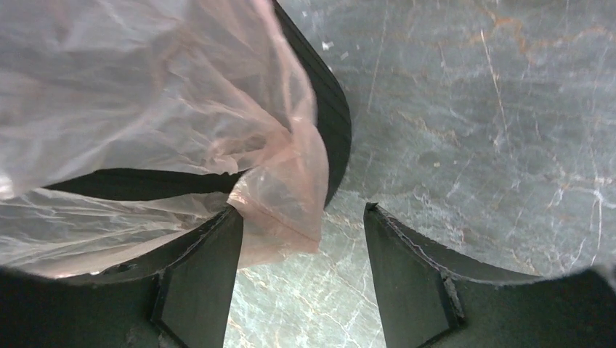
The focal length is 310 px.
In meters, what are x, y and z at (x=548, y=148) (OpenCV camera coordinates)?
(0.145, -0.016, 0.186)

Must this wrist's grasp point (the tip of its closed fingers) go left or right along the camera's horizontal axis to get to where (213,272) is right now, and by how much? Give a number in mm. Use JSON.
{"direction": "left", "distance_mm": 28}

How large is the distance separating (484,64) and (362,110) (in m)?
0.089

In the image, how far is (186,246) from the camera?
0.092 m

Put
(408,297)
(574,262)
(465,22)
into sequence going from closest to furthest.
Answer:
(408,297) → (574,262) → (465,22)

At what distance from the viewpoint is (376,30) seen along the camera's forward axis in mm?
255

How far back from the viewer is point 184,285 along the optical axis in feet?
0.253

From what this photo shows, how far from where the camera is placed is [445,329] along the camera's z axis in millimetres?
63

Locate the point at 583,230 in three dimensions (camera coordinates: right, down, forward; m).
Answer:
(0.153, 0.031, 0.172)

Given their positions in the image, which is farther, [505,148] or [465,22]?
[465,22]

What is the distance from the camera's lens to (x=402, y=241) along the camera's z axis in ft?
0.311

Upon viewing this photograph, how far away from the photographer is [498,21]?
0.210m

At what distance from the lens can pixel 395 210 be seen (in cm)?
22.5

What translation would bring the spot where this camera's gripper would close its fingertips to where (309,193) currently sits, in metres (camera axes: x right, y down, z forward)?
(0.003, -0.008, 0.003)

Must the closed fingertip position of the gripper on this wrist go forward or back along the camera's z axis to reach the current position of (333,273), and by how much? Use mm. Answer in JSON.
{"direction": "forward", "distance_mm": 92}

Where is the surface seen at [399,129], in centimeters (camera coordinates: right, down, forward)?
(6.9, -3.4, 23.3)

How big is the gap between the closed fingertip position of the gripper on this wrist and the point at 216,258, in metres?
0.055

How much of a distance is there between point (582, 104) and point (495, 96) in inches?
1.76

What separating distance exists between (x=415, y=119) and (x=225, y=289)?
0.178 m

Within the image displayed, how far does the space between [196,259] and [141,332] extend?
0.026m

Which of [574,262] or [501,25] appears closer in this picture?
[574,262]

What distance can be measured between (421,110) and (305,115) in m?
0.110

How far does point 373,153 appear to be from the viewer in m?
0.240

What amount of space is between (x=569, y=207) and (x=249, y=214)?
0.178 meters

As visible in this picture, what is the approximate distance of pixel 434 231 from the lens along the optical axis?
0.689 ft

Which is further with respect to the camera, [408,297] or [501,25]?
[501,25]

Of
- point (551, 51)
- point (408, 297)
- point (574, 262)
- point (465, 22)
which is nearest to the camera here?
point (408, 297)
